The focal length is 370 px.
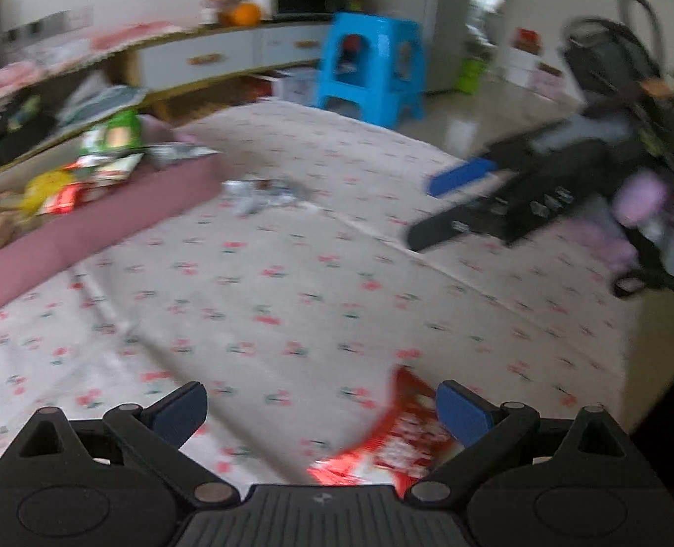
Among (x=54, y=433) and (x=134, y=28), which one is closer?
(x=54, y=433)

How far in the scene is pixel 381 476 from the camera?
0.140 metres

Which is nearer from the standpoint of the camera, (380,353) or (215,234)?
(380,353)

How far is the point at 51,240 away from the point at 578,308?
0.416m

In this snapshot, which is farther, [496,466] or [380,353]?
[380,353]

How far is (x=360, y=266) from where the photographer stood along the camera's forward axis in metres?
0.268

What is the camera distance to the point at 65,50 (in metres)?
0.707

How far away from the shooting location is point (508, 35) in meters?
2.635

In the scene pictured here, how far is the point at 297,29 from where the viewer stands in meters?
1.263

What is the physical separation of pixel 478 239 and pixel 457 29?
2065 millimetres

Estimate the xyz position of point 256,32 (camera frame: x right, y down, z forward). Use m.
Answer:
(-0.285, -0.909, 1.140)

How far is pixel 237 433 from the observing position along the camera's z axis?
0.543 feet

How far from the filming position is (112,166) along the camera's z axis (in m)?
0.275

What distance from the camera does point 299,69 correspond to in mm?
1396

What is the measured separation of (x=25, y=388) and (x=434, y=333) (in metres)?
0.264

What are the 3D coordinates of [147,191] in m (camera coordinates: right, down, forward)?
(-0.154, -0.069, 0.269)

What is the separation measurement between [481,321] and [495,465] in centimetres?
18.2
